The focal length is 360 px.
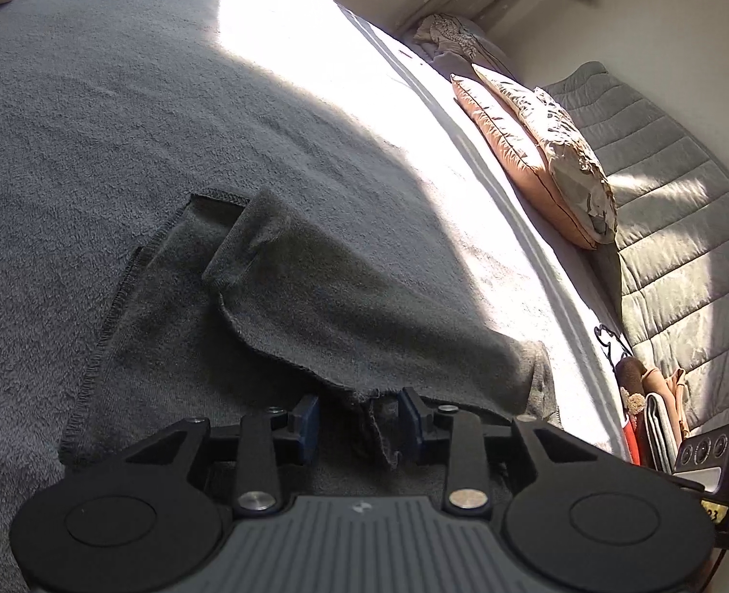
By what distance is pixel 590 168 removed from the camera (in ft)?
2.420

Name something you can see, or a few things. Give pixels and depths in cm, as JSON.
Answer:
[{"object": "dark grey garment", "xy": [289, 308], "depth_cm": 16.9}, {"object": "grey bed cover", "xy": [77, 125], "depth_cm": 15.5}, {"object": "grey fleece bedspread", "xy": [101, 125], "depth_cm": 16.8}]

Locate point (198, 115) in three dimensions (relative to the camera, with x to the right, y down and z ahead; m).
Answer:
(-0.128, -0.141, 0.232)

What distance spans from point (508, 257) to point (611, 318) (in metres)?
0.580

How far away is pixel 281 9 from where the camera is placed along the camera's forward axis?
563 millimetres

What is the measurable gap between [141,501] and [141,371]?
0.090m

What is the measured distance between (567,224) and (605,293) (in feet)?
0.787

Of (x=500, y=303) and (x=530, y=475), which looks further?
(x=500, y=303)

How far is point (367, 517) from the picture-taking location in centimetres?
5.5

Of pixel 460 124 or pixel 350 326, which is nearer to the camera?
pixel 350 326

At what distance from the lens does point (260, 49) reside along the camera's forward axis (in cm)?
37.4

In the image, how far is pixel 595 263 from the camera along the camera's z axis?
927mm

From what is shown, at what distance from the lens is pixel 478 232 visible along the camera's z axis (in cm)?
45.6

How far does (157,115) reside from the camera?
0.668 ft

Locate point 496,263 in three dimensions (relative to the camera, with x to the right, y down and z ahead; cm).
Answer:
(17.2, -4.4, 44.5)

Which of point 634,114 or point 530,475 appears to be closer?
point 530,475

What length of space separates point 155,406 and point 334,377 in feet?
0.262

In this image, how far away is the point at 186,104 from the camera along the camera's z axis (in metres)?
0.230
